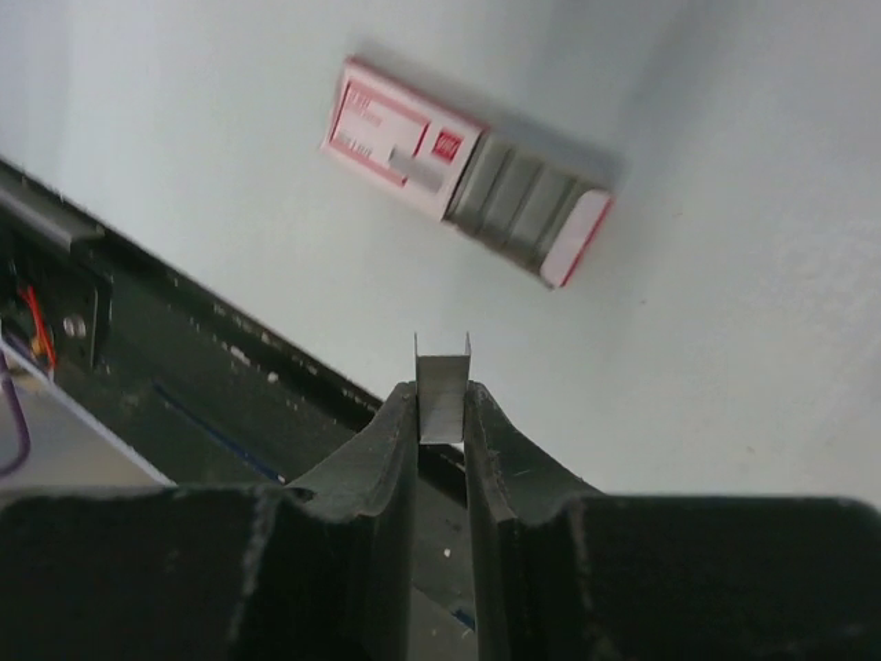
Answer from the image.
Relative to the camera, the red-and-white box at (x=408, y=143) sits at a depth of 21 cm.
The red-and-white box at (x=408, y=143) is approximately 4 cm in width.
